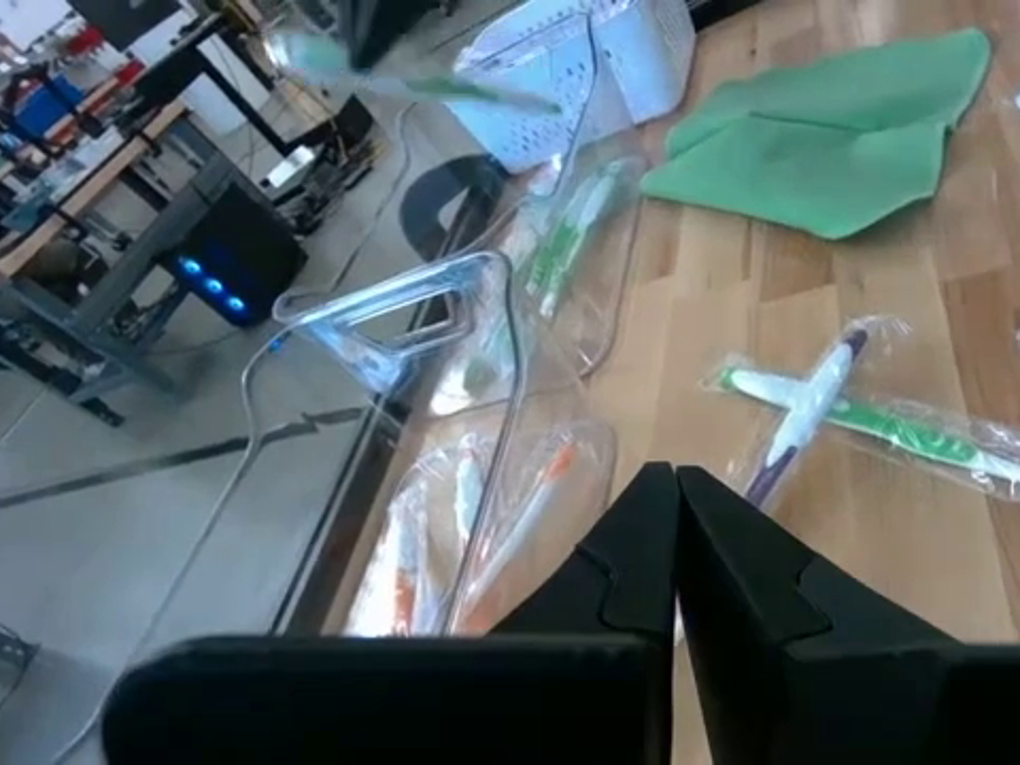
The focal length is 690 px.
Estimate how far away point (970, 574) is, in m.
0.218
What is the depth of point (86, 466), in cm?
311.4
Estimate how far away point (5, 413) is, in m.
3.830
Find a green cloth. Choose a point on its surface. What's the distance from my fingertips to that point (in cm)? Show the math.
Where the fingertips would meet: pixel (677, 508), depth ≈ 11.0 cm
Green cloth: pixel (806, 149), depth ≈ 38.4 cm
Ahead = object depth − fingertip depth = 38.4 − 11.0 = 27.4 cm
Right of the fingertips ≈ 9.8 cm
Down from the fingertips ≈ -15.3 cm
Distance = √(ahead² + right² + down²) = √(27.4² + 9.8² + (-15.3)²) = 32.9 cm
